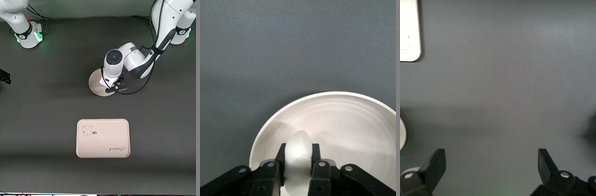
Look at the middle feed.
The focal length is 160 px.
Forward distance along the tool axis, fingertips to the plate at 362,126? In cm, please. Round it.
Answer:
3
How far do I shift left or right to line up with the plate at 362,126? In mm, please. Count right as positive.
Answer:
+74
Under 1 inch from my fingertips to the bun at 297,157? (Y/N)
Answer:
N
